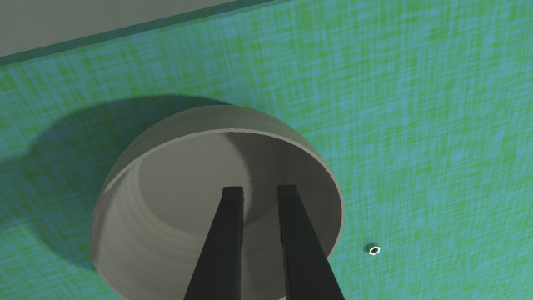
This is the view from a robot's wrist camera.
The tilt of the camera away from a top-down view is 33 degrees.
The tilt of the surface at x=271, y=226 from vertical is 33 degrees.
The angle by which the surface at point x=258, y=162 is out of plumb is 90 degrees.
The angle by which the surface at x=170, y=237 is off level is 54 degrees.
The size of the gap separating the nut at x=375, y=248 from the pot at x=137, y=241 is 9 cm.
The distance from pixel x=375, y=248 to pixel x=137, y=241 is 20 cm.
